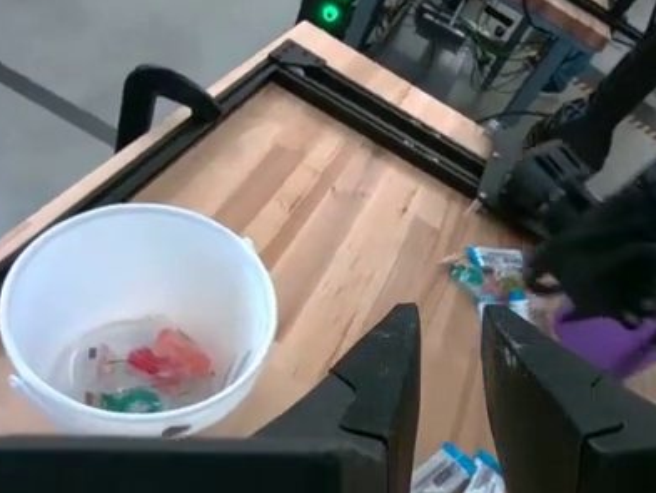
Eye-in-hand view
(1) distance camera point [438, 194]
Solution: Close to 26.9 inches.
(2) How far is point [164, 44] located from point [438, 194]?
Solution: About 71.6 inches apart.
(3) Tell me if point [541, 182] is farther away than point [211, 40].
Solution: No.
(4) point [85, 55] further than 50 inches from cam
Solution: Yes.
(5) which one is more distant point [67, 238] or point [164, 44]
Solution: Point [164, 44], it's more distant.
